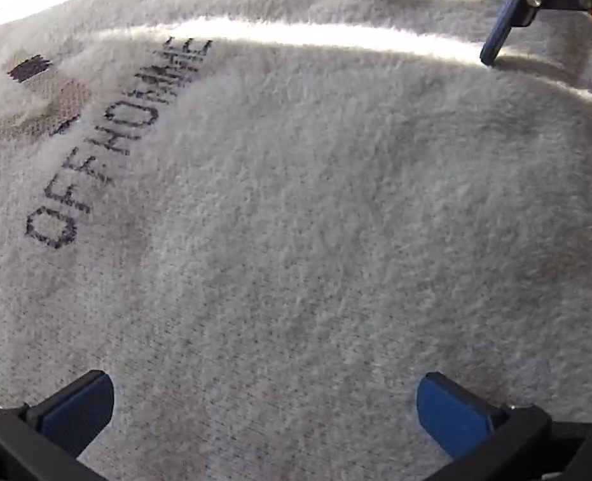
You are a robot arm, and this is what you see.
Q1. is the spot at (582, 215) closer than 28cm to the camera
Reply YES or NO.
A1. YES

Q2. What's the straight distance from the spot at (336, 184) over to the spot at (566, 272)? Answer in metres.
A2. 0.107m

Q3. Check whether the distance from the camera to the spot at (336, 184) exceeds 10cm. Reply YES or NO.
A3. YES

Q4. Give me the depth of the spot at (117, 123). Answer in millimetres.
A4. 238mm

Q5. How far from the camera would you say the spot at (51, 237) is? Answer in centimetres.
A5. 20.2cm

